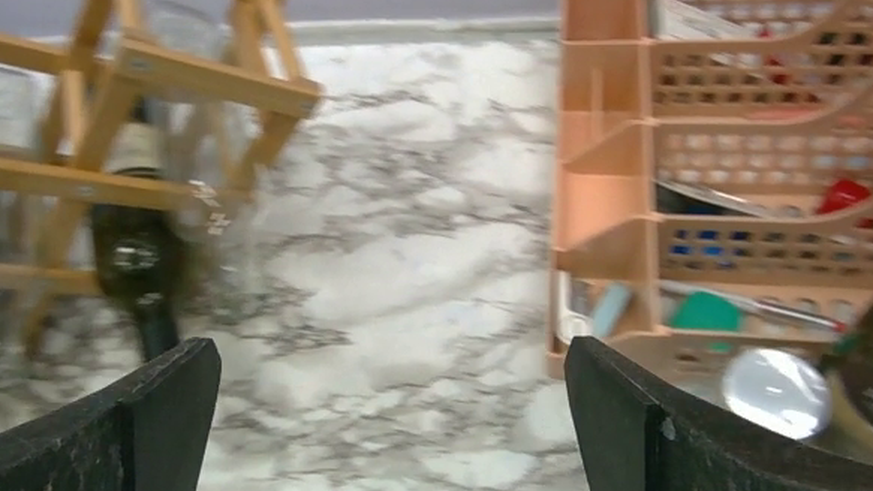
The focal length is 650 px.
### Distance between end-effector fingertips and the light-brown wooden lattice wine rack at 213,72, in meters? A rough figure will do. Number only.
0.29

